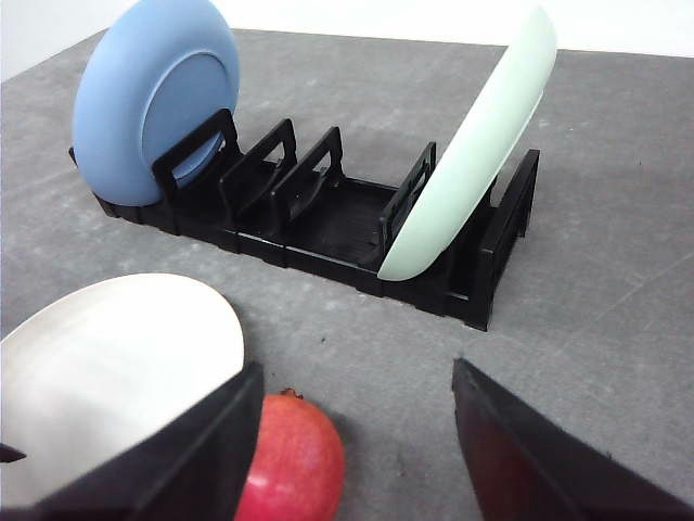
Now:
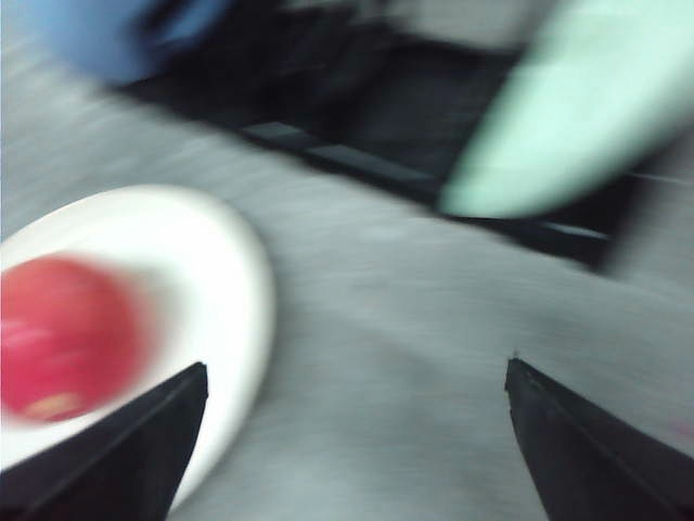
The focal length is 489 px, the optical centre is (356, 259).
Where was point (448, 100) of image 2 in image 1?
[373, 219]
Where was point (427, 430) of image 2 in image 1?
[359, 433]
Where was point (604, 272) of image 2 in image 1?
[476, 324]
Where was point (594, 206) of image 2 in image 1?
[464, 278]
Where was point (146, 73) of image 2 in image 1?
[155, 198]
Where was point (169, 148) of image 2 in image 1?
[165, 252]
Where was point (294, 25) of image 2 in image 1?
[265, 170]
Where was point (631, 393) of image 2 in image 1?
hidden
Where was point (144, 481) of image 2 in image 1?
on the gripper
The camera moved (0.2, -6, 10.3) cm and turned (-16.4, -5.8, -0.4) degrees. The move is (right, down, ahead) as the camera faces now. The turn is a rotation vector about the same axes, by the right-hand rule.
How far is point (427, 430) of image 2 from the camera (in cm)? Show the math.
Same point in image 1: (359, 433)
Lens distortion: small
Corrected for the turn = (359, 433) rotated by (16.4, 5.8, 0.4) degrees = (407, 287)
Shift in y = 287 − 430 = -143 px
Pixels from centre = 287 − 259 = 28 px
Depth = (focal length × move down − pixels from centre × move ahead) / shift = (489 × (-6) − 28 × 10.3) / (-143) = (-2934 − 288.4) / (-143) = -3222.4 / (-143) = 22.5 cm
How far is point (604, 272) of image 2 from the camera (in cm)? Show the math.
Same point in image 1: (476, 324)
Lens distortion: small
Corrected for the turn = (476, 324) rotated by (16.4, 5.8, 0.4) degrees = (531, 184)
Shift in y = 184 − 272 = -88 px
Pixels from centre = 184 − 259 = -75 px
Depth = (focal length × move down − pixels from centre × move ahead) / shift = (489 × (-6) − (-75) × 10.3) / (-88) = (-2934 − (-772.5)) / (-88) = -2161.5 / (-88) = 24.6 cm
